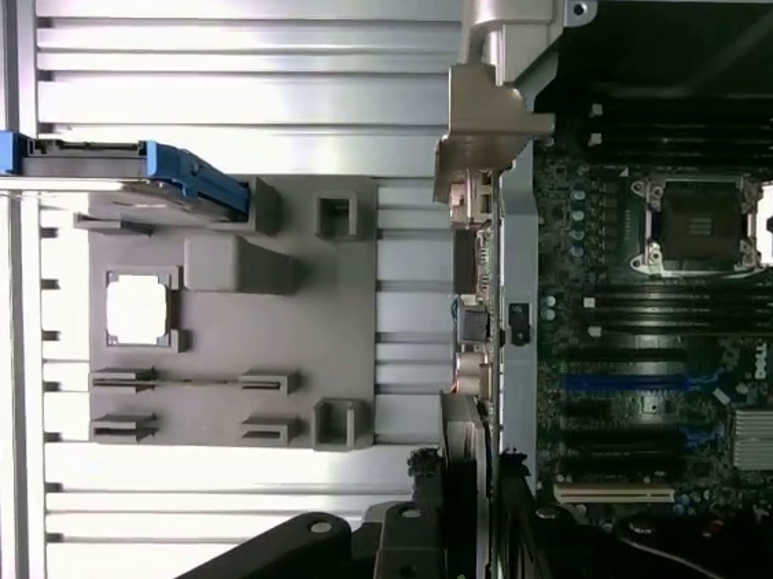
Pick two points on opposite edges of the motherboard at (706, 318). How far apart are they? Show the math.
True span: about 30.9 cm
Opposite edges: (706, 102), (706, 513)
Span in the image = 513 - 102 = 411 px
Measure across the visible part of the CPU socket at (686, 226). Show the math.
True span: about 8.1 cm
Opposite edges: (644, 226), (754, 226)
Span in the image = 754 - 644 = 110 px
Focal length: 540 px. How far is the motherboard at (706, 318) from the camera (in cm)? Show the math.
Depth = focal length * true span / span in the image = 540 * 30.9 / 411 = 40.6 cm
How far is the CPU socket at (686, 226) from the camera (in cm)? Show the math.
Depth = focal length * true span / span in the image = 540 * 8.1 / 110 = 39.8 cm
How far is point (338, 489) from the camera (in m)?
0.421
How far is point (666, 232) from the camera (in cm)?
39.7
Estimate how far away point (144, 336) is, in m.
0.397
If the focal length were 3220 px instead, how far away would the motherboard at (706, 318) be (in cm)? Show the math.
Depth = focal length * true span / span in the image = 3220 * 30.9 / 411 = 242.1 cm
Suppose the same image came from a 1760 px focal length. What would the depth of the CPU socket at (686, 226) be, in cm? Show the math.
Depth = focal length * true span / span in the image = 1760 * 8.1 / 110 = 129.6 cm
